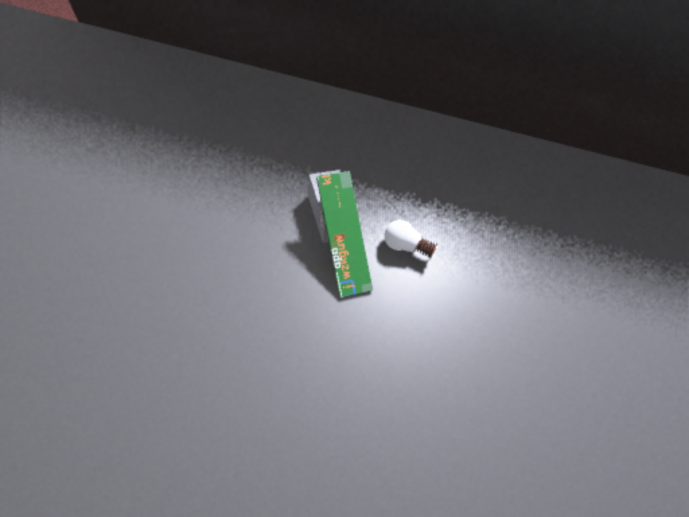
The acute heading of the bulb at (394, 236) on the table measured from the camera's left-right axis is 26 degrees.
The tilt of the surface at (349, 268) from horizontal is 28 degrees.
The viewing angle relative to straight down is 31 degrees.
